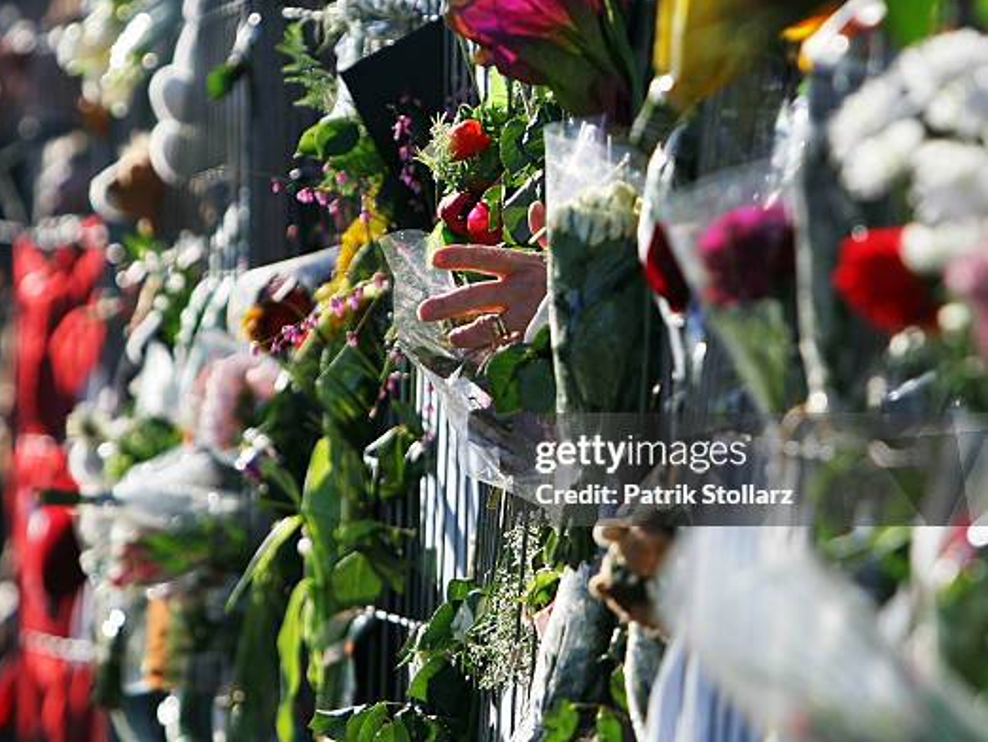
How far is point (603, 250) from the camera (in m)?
5.703
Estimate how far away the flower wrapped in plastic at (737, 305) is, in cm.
421.5
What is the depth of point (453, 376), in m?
6.641
